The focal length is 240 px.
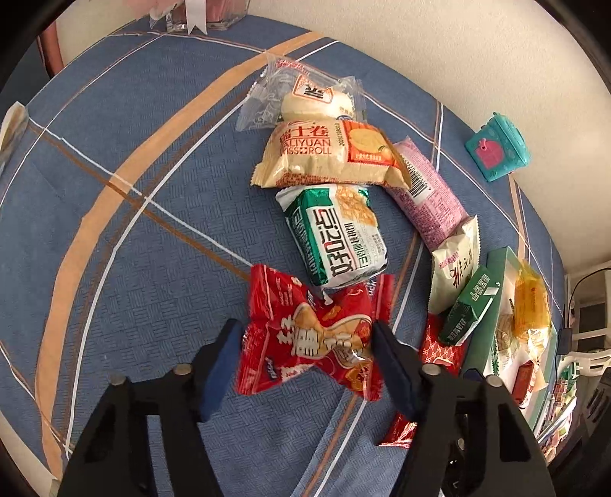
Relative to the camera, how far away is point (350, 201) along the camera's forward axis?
0.489 ft

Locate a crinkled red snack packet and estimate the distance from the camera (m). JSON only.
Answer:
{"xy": [313, 336], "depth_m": 0.107}

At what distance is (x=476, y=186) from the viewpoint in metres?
0.234

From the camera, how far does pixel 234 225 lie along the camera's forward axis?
14.6 centimetres

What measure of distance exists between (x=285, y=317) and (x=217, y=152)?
129mm

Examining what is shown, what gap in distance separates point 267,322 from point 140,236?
102mm

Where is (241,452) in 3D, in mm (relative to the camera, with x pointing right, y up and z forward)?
(-41, -125, 113)

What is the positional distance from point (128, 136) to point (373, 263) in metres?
0.218

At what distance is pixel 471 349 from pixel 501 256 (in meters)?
0.106

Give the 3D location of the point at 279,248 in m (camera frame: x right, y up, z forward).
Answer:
(-0.016, 0.009, 0.151)

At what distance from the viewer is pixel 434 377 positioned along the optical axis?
0.221 feet

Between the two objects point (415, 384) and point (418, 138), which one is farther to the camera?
point (418, 138)

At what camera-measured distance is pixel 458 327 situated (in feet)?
0.470

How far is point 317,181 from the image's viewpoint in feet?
0.459

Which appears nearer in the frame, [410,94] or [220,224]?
[220,224]

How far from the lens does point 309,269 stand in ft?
0.463

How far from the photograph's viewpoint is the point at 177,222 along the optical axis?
13.6 cm

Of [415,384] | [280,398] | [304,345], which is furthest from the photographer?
[280,398]
